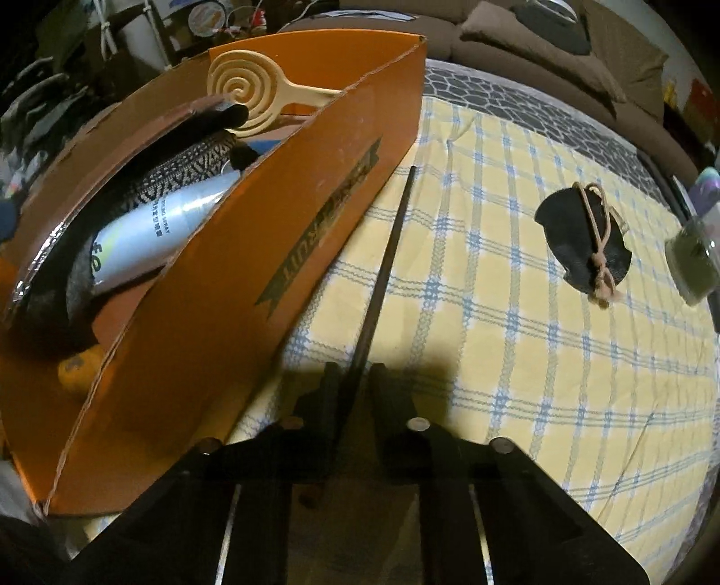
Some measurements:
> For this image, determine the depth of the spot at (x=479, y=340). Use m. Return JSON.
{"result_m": 0.131}
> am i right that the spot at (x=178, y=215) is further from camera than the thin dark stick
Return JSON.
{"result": false}
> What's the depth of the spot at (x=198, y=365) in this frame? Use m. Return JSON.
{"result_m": 0.068}
